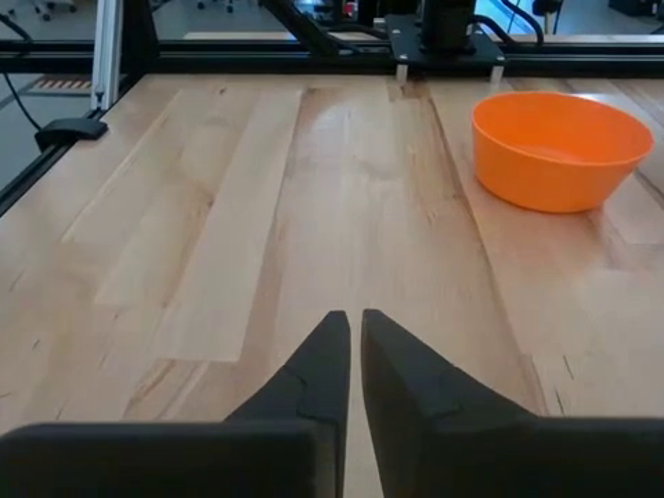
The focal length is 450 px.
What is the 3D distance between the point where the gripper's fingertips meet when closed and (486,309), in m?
0.156

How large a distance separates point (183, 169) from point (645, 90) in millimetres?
480

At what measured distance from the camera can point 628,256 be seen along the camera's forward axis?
0.281 metres

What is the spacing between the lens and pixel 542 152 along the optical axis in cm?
37.2

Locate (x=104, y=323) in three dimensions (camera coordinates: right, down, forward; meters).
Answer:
(-0.120, 0.039, 0.233)

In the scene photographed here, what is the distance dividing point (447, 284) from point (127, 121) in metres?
0.344

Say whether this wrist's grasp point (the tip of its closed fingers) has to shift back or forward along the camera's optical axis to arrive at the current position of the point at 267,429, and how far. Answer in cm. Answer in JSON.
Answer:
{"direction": "back", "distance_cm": 7.4}

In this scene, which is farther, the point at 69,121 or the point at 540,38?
the point at 540,38

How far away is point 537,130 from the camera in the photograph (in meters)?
0.374

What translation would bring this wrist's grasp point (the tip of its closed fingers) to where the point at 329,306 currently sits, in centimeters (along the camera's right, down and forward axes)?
(-0.8, 1.1, 13.6)

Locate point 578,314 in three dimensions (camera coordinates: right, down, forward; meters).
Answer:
(0.130, 0.035, 0.242)

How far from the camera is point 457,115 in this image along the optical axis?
43.9 cm

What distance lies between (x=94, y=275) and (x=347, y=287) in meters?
0.149

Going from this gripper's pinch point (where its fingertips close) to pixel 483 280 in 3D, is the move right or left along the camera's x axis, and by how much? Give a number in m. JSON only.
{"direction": "right", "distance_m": 0.080}

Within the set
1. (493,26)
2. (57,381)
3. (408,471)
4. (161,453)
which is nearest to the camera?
(161,453)

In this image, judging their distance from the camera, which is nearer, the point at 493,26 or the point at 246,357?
the point at 246,357

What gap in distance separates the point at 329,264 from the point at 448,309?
73mm

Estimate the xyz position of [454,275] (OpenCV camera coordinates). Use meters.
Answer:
(0.071, 0.016, 0.265)

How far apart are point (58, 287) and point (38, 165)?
165mm

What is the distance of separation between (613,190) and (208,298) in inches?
10.80

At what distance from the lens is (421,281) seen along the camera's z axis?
26.1 centimetres

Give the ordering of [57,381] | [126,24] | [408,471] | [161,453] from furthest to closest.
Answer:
[126,24], [57,381], [408,471], [161,453]

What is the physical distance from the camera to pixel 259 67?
0.523 m

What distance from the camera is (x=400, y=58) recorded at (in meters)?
0.497

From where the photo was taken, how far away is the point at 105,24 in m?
0.458

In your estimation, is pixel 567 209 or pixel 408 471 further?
pixel 567 209

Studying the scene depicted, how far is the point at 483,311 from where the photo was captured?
0.243 m
